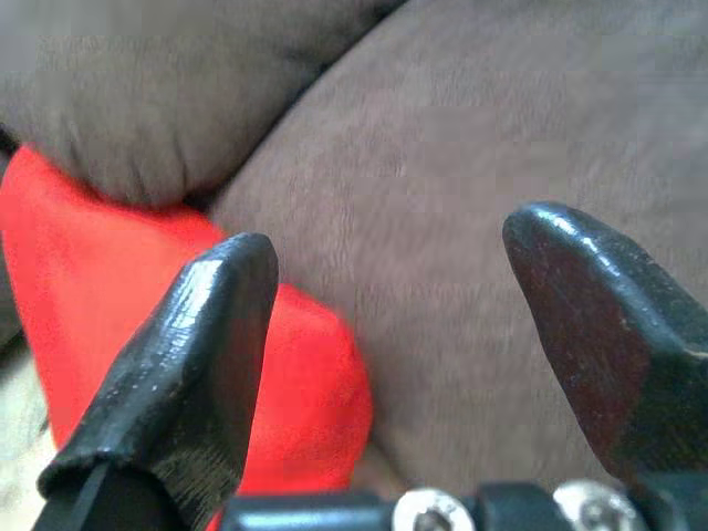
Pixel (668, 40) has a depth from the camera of 193mm.
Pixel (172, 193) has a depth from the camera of 290mm.
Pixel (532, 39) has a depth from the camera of 230mm.
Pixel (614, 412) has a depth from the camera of 67mm.
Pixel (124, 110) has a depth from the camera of 259mm.
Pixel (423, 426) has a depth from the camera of 189mm.
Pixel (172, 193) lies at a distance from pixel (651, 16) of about 279mm.
